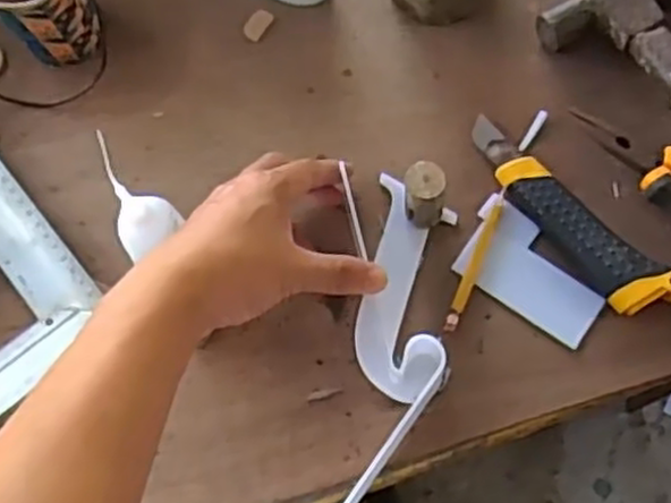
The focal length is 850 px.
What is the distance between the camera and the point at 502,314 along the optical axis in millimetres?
528

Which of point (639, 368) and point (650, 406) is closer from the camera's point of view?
point (639, 368)

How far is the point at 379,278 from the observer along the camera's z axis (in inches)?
19.34

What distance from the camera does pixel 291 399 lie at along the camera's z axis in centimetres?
52.3

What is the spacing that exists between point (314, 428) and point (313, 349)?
0.05m

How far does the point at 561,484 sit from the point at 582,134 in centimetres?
80.3

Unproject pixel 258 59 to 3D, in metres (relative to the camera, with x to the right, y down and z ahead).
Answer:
(-0.054, -0.136, 0.602)

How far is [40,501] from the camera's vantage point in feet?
1.00

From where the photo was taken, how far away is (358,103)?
22.89 inches

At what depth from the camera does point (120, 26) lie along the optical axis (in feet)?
2.01

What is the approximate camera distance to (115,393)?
351 millimetres

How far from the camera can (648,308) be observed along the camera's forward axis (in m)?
0.52

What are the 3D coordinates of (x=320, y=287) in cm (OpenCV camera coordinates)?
(-0.8, 2.0, 47.8)

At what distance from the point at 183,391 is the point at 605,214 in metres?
0.29

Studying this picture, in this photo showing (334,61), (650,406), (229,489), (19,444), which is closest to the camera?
(19,444)

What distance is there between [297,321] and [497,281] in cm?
12.9

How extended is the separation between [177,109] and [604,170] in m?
0.29

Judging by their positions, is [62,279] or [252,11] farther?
[252,11]

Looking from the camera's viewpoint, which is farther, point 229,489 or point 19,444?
point 229,489

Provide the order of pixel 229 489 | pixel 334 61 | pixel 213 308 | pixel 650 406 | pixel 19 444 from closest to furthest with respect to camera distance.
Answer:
pixel 19 444, pixel 213 308, pixel 229 489, pixel 334 61, pixel 650 406

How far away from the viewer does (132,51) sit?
0.61 m

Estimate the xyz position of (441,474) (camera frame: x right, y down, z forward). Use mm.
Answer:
(155, 325, 1237)

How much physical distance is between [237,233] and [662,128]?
0.963ft
